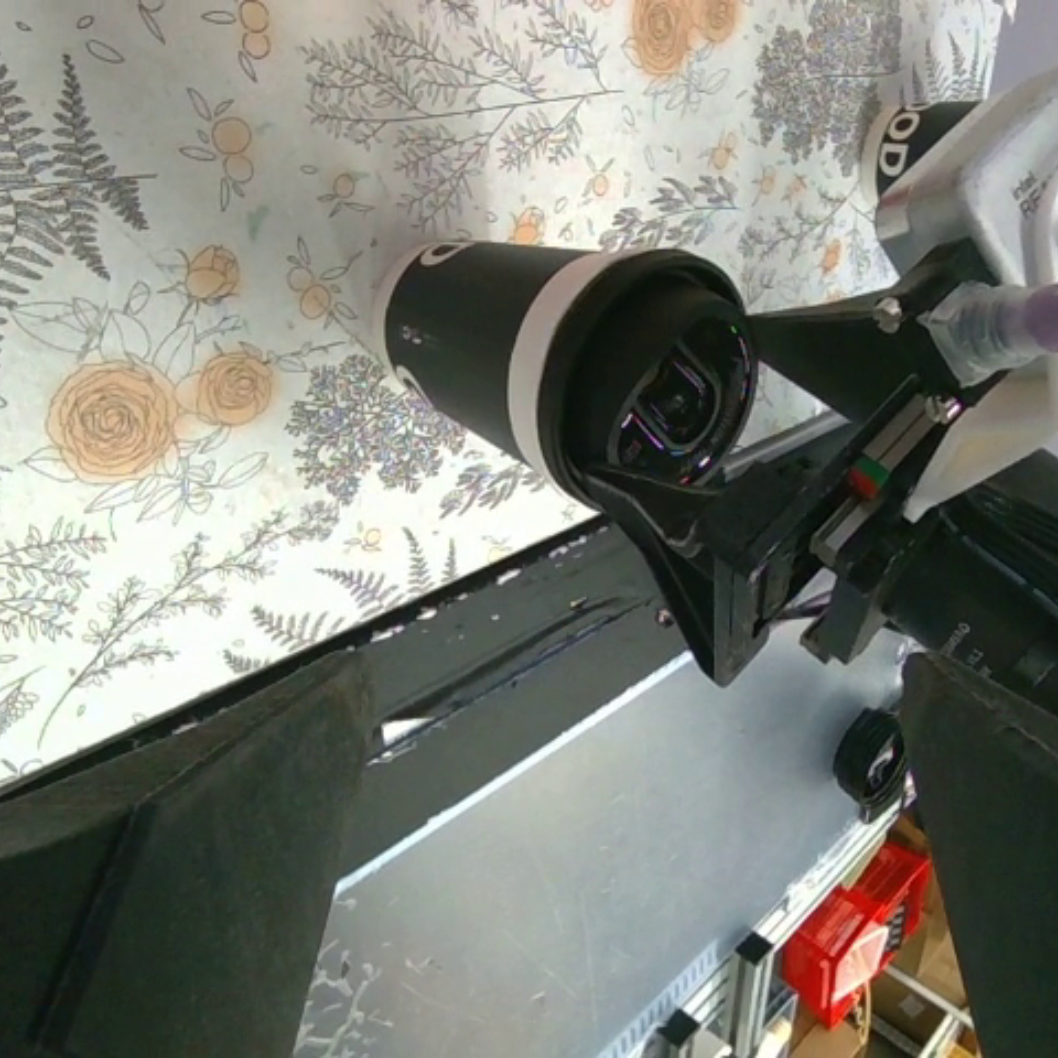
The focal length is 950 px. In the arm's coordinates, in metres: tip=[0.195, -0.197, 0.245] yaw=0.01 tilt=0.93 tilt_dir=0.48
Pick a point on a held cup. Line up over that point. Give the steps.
Held cup: pixel (578, 373)
Where the gripper would land: (45, 354)
Offset right in the image ≈ 0.108 m
Offset up in the image ≈ -0.008 m
Image right, in the arm's axes = (cos(yaw), sin(yaw)) = (cos(0.01), sin(0.01)) = (1.000, 0.010)
Image up, in the arm's axes = (-sin(yaw), cos(yaw)) = (-0.010, 1.000)
Move = offset right × image right + offset up × image up = 0.108 × (1.000, 0.010) + (-0.008) × (-0.010, 1.000) = (0.108, -0.007) m
Goal = tip + move = (0.195, -0.197) + (0.108, -0.007) = (0.303, -0.204) m
Distance to move = √(0.108² + (-0.007)²) = 0.108 m
Lined up to begin with (within 0.02 m)? 0.108 ≥ 0.02, so no
